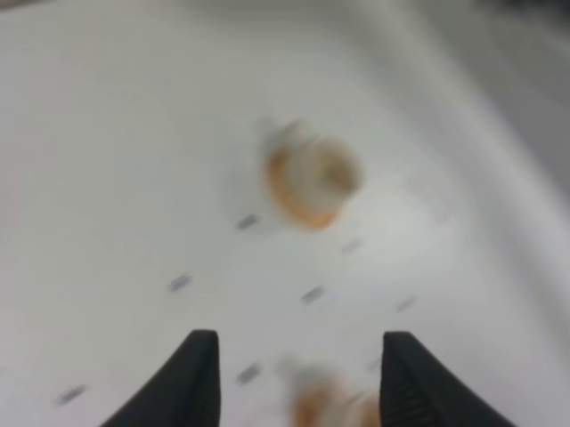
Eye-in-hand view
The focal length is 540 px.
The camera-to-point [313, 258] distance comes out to 0.402 m.
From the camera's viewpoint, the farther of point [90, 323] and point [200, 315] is point [200, 315].
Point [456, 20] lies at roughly 0.673 m from the camera.
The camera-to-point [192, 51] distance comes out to 0.393 m.
